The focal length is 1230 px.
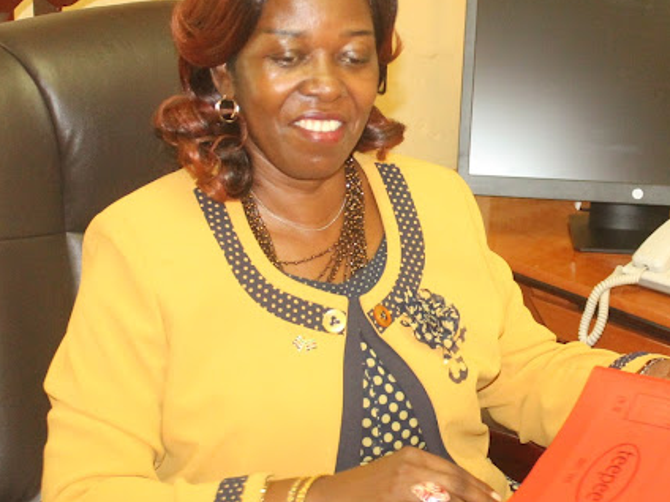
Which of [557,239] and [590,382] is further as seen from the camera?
[557,239]

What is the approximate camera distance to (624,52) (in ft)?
6.89

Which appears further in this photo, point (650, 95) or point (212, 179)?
point (650, 95)

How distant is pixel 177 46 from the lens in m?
1.39

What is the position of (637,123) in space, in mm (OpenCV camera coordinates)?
(523, -221, 2102)

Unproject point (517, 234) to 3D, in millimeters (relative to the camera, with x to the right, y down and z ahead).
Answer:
(333, -30, 2235)

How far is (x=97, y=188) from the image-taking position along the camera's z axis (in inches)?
58.1

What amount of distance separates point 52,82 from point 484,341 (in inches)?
23.2

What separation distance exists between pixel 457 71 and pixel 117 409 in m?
1.86

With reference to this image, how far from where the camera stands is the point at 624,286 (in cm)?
199

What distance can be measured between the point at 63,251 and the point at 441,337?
17.6 inches

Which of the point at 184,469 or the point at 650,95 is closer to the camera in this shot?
the point at 184,469

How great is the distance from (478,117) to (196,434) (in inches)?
39.6

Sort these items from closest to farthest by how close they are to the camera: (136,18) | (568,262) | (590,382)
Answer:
(590,382) → (136,18) → (568,262)

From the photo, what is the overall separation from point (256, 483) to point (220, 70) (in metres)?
0.49

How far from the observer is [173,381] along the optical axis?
1322 millimetres

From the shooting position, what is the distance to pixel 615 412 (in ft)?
4.15

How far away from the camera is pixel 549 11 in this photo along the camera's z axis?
2.11 meters

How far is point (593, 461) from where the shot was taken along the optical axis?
1.20m

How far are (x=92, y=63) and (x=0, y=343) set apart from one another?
0.34 metres

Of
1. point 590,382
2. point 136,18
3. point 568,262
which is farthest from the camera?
point 568,262

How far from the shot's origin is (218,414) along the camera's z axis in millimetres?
1330

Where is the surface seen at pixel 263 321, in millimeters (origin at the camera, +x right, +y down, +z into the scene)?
(-78, 77, 1349)
